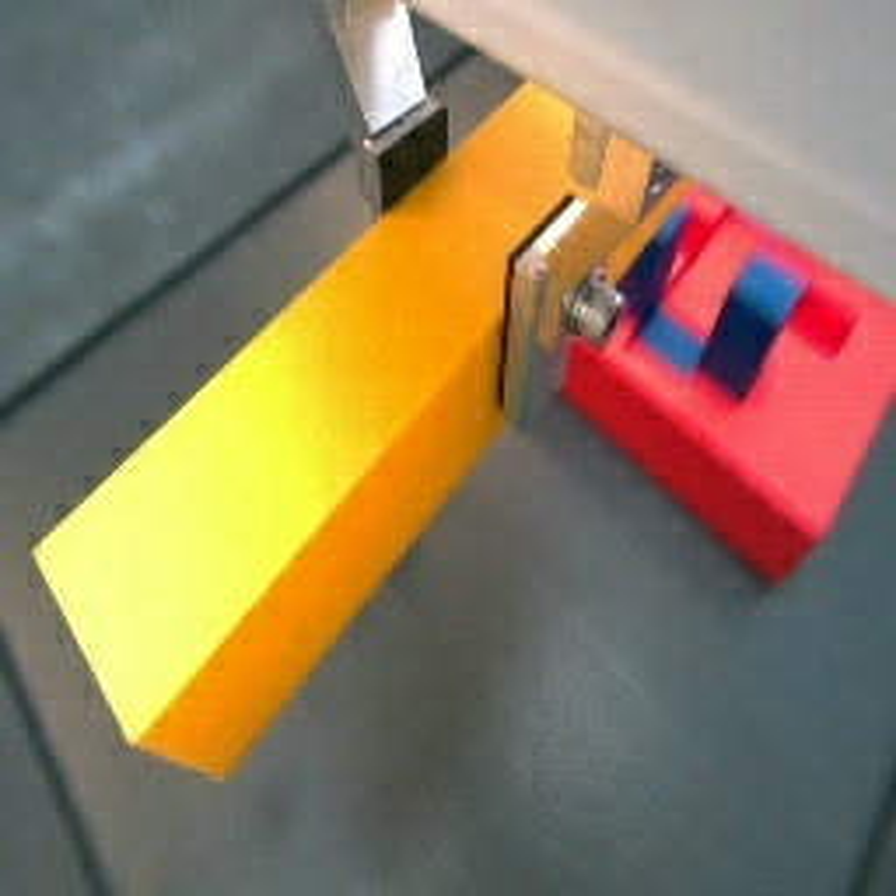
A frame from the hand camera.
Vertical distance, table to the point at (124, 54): 9.7 centimeters
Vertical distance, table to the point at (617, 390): 4.1 centimeters
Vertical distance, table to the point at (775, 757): 0.0 centimeters
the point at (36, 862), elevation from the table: 1.7 centimeters
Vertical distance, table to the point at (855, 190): 28.9 centimeters
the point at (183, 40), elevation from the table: 9.0 centimeters
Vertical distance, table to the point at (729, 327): 9.0 centimeters
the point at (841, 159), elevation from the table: 29.0 centimeters
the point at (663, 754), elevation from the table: 0.0 centimeters
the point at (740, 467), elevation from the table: 5.4 centimeters
